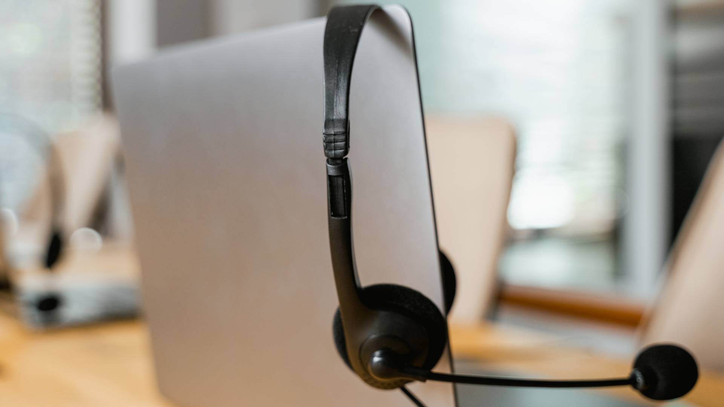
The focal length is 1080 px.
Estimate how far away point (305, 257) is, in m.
0.540
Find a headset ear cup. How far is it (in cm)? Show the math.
Pixel: (406, 308)
Edge pixels: (336, 310), (447, 324)
Size in the image = sqrt((447 - 336)**2 + (324 - 310)**2) = 112 px
Real size ~ 5.1 cm
Depth = focal length * real size / size in the image = 1080 * 5.1 / 112 = 49.2 cm
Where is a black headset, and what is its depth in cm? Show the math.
Pixel: (404, 312)
Edge pixels: (325, 28), (656, 399)
Size in the image = sqrt((656 - 325)**2 + (399 - 28)**2) = 497 px
Real size ~ 22.3 cm
Depth = focal length * real size / size in the image = 1080 * 22.3 / 497 = 48.5 cm
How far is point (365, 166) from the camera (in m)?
0.500
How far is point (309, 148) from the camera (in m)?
0.529
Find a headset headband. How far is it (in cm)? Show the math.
Pixel: (341, 74)
Edge pixels: (331, 158), (350, 6)
Size in the image = sqrt((350 - 331)**2 + (158 - 6)**2) = 153 px
Real size ~ 6.7 cm
Depth = focal length * real size / size in the image = 1080 * 6.7 / 153 = 47.3 cm
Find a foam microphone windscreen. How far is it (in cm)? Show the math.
Pixel: (666, 371)
Edge pixels: (633, 366), (698, 377)
Size in the image = sqrt((698 - 633)**2 + (377 - 366)**2) = 66 px
Real size ~ 3.0 cm
Depth = focal length * real size / size in the image = 1080 * 3.0 / 66 = 49.1 cm
